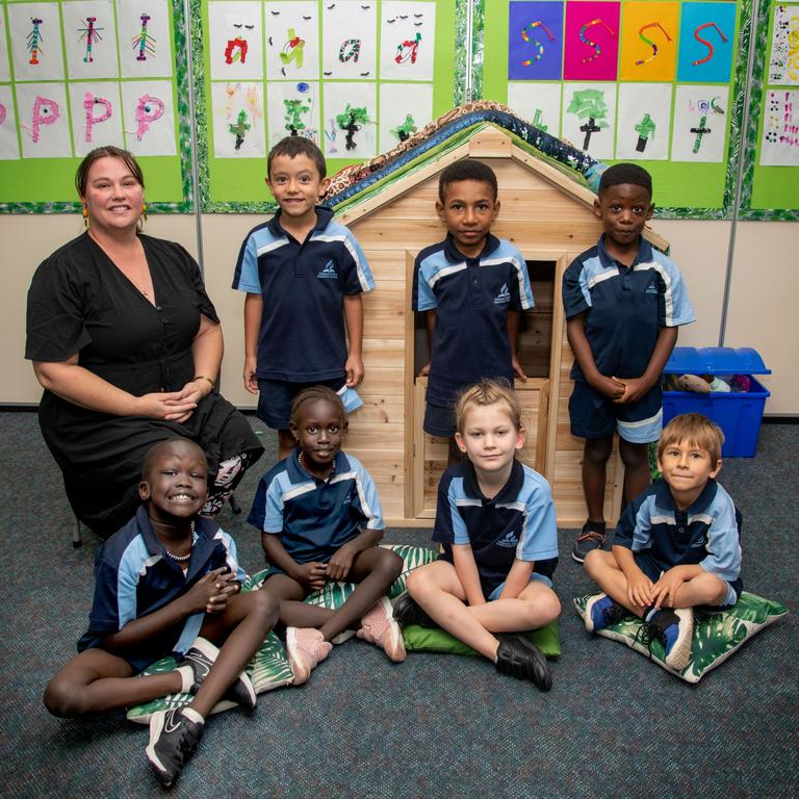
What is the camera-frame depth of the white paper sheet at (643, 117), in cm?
411.7
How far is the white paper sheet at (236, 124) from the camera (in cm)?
423.8
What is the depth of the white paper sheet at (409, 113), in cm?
416.8
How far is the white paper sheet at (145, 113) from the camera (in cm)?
427.0
